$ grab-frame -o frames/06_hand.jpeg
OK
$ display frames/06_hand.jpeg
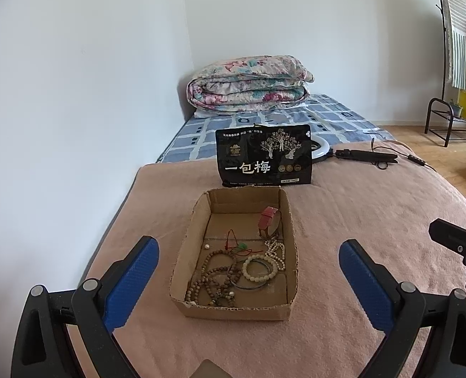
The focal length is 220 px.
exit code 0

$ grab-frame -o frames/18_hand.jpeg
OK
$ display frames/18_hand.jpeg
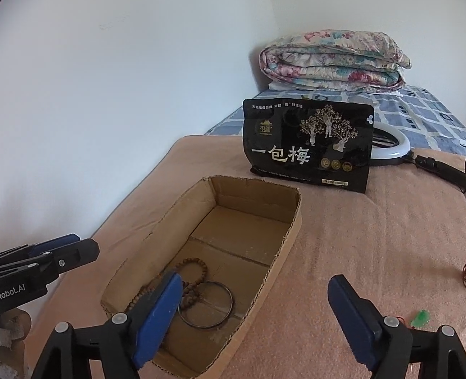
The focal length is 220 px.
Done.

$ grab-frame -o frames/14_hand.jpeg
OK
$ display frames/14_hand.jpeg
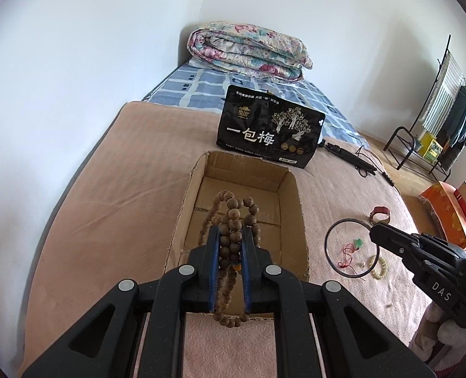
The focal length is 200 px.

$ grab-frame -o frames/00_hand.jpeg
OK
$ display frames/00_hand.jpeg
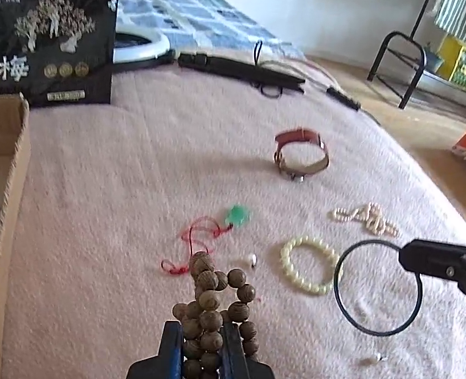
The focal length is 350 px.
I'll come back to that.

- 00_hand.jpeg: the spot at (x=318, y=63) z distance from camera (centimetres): 193.3
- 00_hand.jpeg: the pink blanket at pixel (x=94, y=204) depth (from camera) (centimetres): 28.6
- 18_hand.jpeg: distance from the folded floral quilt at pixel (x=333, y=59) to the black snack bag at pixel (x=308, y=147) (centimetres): 80.5
